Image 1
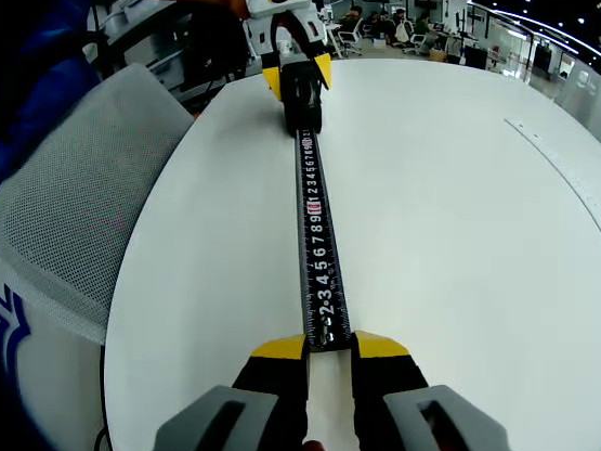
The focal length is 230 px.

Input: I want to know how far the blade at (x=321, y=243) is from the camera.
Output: 154 mm
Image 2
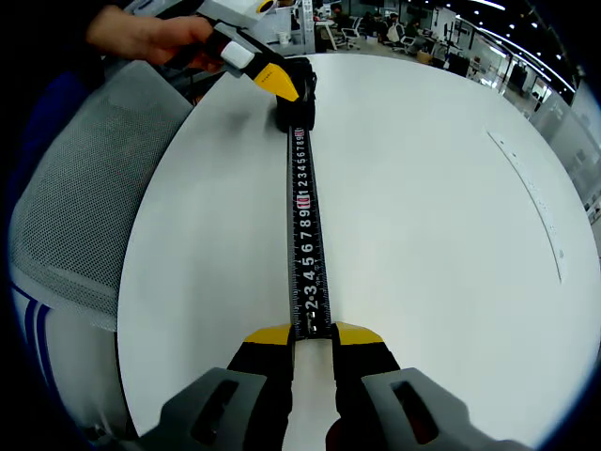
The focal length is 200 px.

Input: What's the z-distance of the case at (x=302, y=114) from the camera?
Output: 199 mm
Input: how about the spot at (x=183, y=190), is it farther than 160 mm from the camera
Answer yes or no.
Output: Yes
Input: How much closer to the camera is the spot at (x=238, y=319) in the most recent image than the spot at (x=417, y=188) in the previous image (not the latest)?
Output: 54 mm
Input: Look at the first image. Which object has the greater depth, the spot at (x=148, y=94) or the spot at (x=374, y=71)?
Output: The spot at (x=374, y=71)
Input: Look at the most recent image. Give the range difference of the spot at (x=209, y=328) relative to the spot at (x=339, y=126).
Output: -94 mm
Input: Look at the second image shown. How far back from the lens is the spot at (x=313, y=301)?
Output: 118 mm
